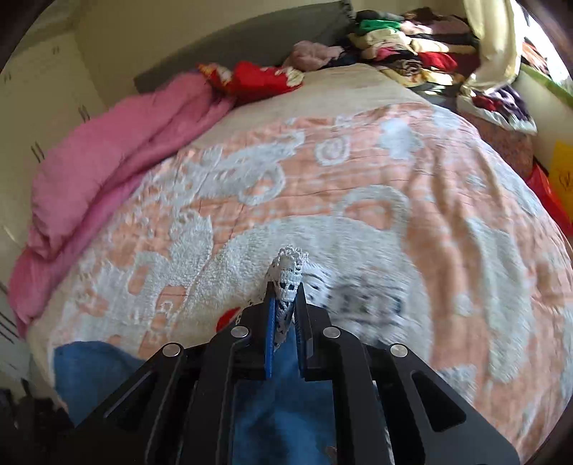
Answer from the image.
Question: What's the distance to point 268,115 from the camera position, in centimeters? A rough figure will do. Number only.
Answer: 63

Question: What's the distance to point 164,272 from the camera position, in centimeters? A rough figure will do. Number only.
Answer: 27

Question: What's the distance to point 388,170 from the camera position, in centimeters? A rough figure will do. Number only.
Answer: 29

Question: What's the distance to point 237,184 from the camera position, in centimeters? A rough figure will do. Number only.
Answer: 35

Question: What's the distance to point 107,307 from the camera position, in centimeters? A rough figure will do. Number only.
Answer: 26

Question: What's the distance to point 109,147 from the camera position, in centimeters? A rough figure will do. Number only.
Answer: 41

